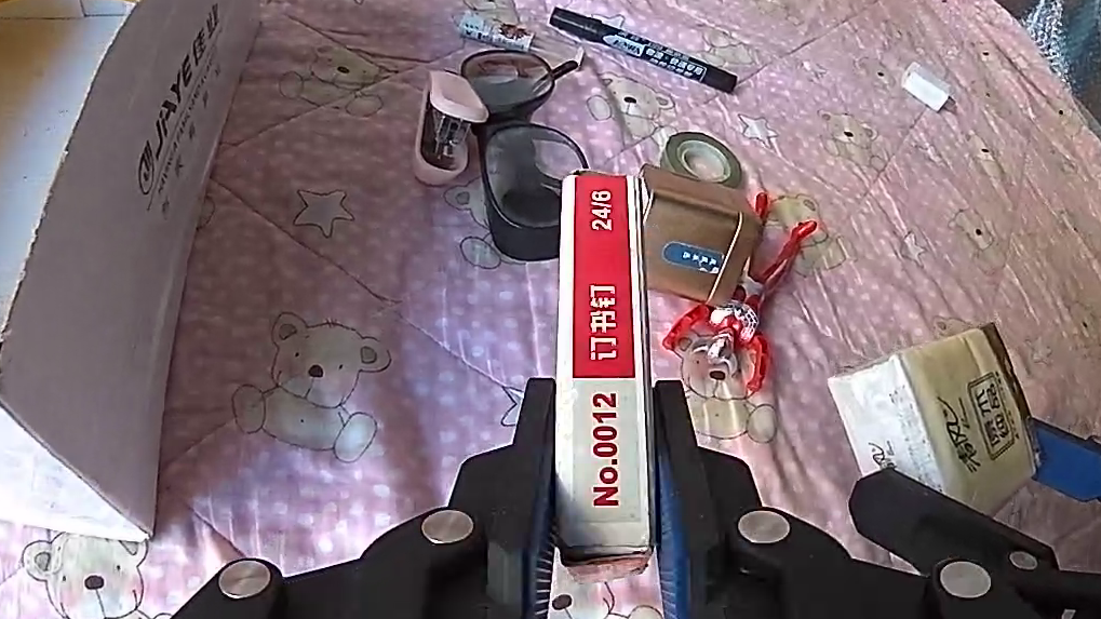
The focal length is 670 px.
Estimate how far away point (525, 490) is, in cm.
8.6
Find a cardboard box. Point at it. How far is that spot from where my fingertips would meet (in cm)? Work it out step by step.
Where the fingertips would meet: at (600, 401), depth ≈ 13.1 cm
Cardboard box: at (604, 463), depth ≈ 9.4 cm
Ahead = object depth - fingertip depth = 9.4 - 13.1 = -3.7 cm
Right of the fingertips ≈ 0.1 cm
Down from the fingertips ≈ 0.0 cm
Distance = √(ahead² + right² + down²) = √((-3.7)² + 0.1² + 0.0²) = 3.7 cm
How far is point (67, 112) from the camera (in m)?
0.263
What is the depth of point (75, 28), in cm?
29.7
